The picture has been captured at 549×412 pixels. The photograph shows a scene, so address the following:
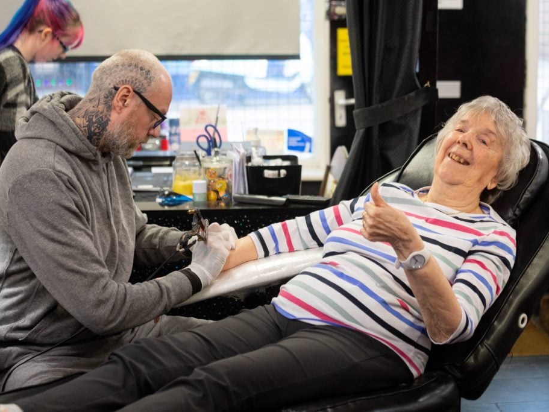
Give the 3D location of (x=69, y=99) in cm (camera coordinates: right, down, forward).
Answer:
(-54, -28, 180)

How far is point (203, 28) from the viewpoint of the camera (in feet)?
12.5

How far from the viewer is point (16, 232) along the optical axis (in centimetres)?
159

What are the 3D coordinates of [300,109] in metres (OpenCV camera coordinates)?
(0.15, -0.57, 4.04)

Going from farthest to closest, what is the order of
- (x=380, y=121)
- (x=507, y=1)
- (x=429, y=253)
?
(x=507, y=1)
(x=380, y=121)
(x=429, y=253)

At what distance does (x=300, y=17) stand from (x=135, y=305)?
263cm

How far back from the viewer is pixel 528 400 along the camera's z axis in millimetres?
2701

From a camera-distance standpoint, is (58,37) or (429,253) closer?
(429,253)

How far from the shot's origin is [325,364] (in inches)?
60.1

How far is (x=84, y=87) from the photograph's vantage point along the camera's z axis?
13.0 ft

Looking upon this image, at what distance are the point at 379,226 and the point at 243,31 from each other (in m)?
2.61

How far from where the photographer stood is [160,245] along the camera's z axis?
80.7 inches

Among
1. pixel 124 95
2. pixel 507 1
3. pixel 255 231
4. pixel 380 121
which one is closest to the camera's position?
pixel 124 95

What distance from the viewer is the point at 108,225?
1.80 metres

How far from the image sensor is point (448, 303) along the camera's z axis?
1.46 metres

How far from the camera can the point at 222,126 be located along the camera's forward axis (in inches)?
157

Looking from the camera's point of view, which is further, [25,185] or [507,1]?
[507,1]

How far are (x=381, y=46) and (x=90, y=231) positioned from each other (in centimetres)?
133

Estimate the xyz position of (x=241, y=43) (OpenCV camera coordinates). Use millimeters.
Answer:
(-184, -907, 3815)

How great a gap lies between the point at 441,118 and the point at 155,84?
7.93 ft

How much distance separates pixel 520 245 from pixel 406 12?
107 cm

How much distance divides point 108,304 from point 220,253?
39 centimetres

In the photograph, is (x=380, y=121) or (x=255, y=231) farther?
(x=380, y=121)
